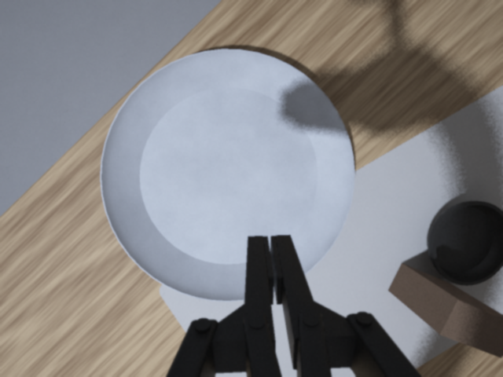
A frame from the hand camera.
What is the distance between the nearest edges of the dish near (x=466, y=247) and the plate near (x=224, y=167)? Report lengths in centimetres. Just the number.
11
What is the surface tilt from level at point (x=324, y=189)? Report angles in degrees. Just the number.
35
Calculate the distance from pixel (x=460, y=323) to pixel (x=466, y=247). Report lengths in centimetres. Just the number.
12
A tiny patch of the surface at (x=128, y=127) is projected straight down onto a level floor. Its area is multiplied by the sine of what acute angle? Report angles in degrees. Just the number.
48
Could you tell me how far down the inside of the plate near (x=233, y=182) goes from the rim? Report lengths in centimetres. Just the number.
3
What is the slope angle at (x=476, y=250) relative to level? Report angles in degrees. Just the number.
0
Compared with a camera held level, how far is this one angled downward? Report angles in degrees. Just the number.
79
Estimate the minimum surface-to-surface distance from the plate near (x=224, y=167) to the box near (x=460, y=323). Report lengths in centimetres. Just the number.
10
